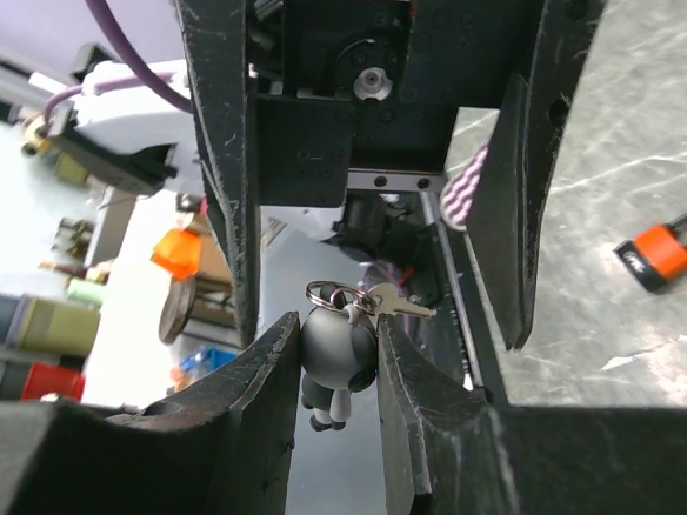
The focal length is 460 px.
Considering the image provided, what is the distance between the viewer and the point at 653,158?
41.4cm

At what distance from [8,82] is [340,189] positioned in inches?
30.04

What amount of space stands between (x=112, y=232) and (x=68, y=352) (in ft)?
5.298

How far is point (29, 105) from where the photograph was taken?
0.738m

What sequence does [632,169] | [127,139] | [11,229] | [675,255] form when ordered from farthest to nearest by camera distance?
[11,229] → [632,169] → [127,139] → [675,255]

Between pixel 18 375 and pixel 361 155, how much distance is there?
238.4cm

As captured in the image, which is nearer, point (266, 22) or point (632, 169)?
point (266, 22)

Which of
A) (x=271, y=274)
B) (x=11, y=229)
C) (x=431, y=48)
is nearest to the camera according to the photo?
(x=431, y=48)

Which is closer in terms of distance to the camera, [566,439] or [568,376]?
[566,439]

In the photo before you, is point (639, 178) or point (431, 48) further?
point (639, 178)

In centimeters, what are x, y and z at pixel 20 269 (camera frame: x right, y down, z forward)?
(-169.9, 6.5, 245.9)

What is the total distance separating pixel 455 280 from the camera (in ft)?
1.894

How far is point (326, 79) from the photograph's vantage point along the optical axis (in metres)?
0.183

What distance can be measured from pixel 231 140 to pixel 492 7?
0.100m

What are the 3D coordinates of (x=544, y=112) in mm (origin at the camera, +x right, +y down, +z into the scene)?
(68, -49, 155)

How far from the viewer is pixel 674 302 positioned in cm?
36.5

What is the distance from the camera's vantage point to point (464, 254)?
0.580 metres

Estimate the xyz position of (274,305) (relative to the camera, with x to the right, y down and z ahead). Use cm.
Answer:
(-14.6, 10.1, 98.7)

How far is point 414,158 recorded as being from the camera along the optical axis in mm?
212

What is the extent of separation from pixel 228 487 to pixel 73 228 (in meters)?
3.012

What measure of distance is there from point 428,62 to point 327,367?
0.375 feet

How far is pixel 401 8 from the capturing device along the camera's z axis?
0.169 m

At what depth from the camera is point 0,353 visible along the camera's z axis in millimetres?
2109
